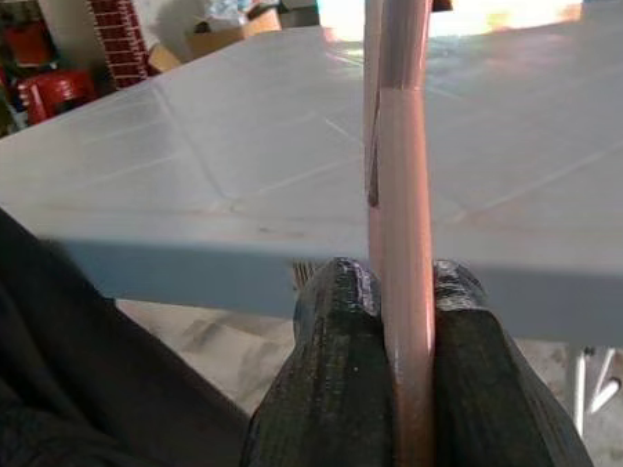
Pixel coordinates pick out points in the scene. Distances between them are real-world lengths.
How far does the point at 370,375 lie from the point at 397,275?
0.045ft

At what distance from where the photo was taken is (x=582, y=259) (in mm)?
225

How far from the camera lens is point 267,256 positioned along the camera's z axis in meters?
0.28

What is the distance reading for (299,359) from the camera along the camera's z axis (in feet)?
0.22

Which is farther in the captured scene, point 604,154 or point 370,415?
point 604,154

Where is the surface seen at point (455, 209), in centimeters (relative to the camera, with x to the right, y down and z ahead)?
(7.2, -1.2, 27.8)

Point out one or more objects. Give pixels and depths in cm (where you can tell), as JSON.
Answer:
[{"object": "bar", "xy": [402, 202], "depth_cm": 7.3}, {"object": "garment", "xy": [32, 438]}]

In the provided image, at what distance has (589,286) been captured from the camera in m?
0.22

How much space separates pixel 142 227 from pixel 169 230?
0.02m

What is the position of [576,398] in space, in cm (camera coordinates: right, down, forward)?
(33.7, 21.0, 68.6)

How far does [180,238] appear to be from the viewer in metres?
0.29

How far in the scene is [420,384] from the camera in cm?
6.4

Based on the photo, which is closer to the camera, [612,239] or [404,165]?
[404,165]

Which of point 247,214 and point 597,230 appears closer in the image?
point 597,230

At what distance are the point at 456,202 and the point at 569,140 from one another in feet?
0.35

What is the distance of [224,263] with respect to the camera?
28.8cm

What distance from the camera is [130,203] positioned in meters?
0.34

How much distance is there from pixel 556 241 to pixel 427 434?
0.650 feet
